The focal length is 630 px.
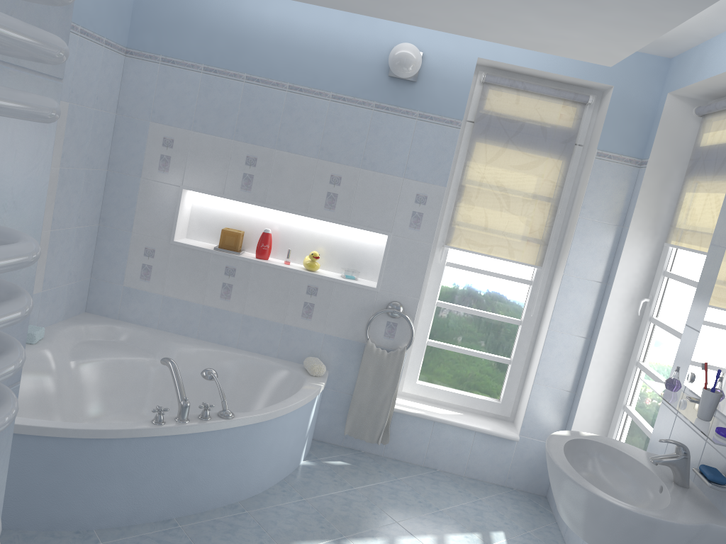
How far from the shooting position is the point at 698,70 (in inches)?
118

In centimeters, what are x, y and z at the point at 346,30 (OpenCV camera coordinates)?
(-9, -135, 352)

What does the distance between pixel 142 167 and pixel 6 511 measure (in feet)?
6.60

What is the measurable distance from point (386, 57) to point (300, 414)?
6.62 feet

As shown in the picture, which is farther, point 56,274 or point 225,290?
point 225,290

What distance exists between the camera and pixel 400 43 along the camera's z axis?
350 cm

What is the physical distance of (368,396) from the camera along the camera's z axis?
12.2 feet

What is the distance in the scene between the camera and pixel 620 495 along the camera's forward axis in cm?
227

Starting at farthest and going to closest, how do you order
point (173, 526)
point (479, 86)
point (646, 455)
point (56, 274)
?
point (479, 86) → point (56, 274) → point (173, 526) → point (646, 455)

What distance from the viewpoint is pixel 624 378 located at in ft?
11.6

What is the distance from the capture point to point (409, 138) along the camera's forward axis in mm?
3565

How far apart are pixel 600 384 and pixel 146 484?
96.6 inches

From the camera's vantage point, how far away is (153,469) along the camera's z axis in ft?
8.66

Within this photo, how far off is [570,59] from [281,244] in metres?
1.97

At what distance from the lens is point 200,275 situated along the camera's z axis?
3779 millimetres

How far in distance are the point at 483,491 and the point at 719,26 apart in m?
2.67

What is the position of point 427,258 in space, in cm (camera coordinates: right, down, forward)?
(37, -8, 365)

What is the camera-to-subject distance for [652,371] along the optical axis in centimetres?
322

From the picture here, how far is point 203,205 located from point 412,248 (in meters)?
1.34

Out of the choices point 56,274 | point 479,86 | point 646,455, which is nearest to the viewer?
point 646,455

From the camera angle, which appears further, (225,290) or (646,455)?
(225,290)

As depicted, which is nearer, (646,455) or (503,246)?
(646,455)

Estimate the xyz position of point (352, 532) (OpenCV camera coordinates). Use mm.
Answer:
(-48, 1226, 2959)
